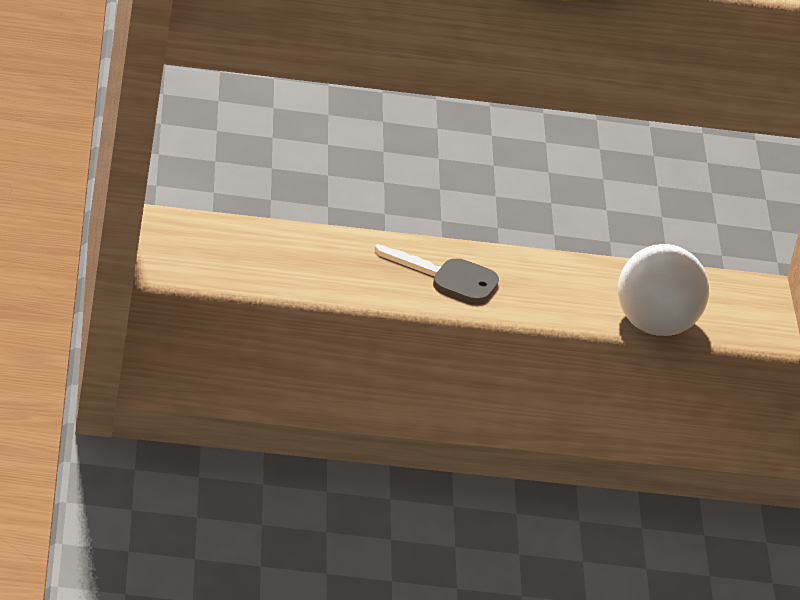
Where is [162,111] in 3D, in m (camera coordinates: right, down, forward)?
(-0.114, -0.091, 1.717)

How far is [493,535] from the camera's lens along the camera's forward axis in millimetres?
1490

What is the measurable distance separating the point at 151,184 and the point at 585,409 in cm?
25.0

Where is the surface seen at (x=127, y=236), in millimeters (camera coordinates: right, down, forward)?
(-110, -26, 1444)

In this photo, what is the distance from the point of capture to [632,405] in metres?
1.554

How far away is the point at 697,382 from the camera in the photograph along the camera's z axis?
157.6cm

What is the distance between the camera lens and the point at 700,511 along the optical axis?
5.005 feet

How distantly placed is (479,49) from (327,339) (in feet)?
0.640

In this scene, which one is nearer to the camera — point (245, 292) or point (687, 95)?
point (687, 95)

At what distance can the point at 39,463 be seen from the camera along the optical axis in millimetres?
2747

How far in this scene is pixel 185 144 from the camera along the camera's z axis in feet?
5.566

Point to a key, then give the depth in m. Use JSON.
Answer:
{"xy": [450, 275], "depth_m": 1.607}

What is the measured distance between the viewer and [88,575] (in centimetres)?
142.7

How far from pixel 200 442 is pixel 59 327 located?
4.601 feet

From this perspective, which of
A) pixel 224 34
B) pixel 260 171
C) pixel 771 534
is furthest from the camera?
pixel 260 171

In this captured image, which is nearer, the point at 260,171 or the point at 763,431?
the point at 763,431

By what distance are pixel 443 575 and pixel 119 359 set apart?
0.530 feet

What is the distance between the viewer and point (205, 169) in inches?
66.21
